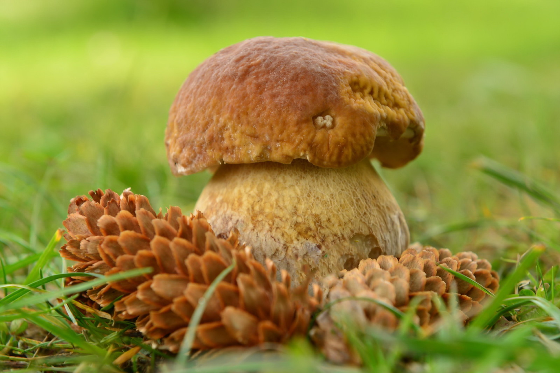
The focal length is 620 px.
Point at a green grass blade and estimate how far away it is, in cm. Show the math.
Pixel: (198, 316)
Opposite edges: (177, 364), (234, 259)
Size in pixels = sqrt((234 - 177)**2 + (364 - 259)**2) = 119 px
Real size ~ 3.8 cm
Distance from the camera = focal length * real size / size in pixels = 620 * 3.8 / 119 = 19.8 cm
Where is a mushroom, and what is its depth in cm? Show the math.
Pixel: (297, 149)
Opposite edges: (194, 70), (407, 234)
Size in pixels = sqrt((407 - 194)**2 + (234 - 70)**2) = 269 px
Real size ~ 11.3 cm
Distance from the camera = focal length * real size / size in pixels = 620 * 11.3 / 269 = 26.0 cm
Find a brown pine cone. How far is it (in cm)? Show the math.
Pixel: (181, 274)
Opposite edges: (64, 223), (306, 330)
Size in pixels = sqrt((306 - 64)**2 + (330 - 223)**2) = 265 px
Real size ~ 9.3 cm
Distance from the camera = focal length * real size / size in pixels = 620 * 9.3 / 265 = 21.8 cm
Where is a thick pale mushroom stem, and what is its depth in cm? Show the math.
Pixel: (306, 214)
Opposite edges: (200, 197), (406, 230)
Size in pixels = sqrt((406 - 200)**2 + (230 - 197)**2) = 209 px
Real size ~ 9.0 cm
Distance from the camera = focal length * real size / size in pixels = 620 * 9.0 / 209 = 26.7 cm
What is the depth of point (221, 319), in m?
0.203
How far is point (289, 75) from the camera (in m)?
0.250
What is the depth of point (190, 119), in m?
0.263
